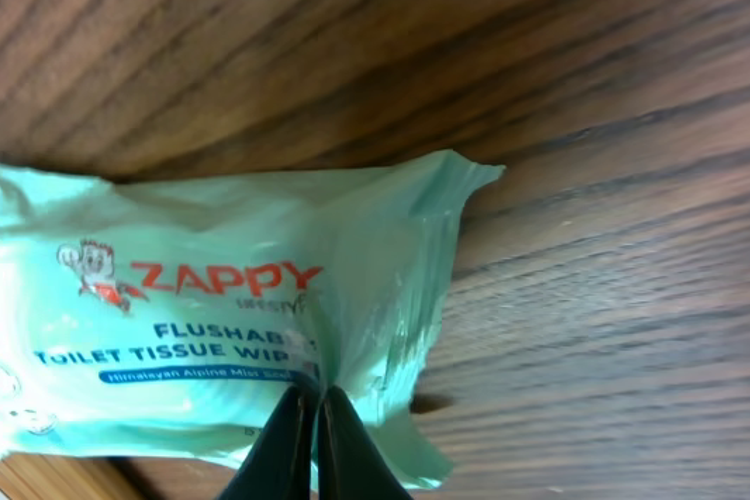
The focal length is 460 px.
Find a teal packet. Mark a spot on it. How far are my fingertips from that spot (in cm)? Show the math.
Where the fingertips would meet: at (313, 412), depth ≈ 9.5 cm
Teal packet: at (144, 300), depth ≈ 9.0 cm
Ahead = object depth − fingertip depth = 9.0 − 9.5 = -0.5 cm
Right of the fingertips ≈ -3.3 cm
Down from the fingertips ≈ -2.4 cm
Distance = √(ahead² + right² + down²) = √((-0.5)² + (-3.3)² + (-2.4)²) = 4.1 cm
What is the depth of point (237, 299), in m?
0.088
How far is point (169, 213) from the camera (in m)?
0.093
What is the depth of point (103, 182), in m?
0.103
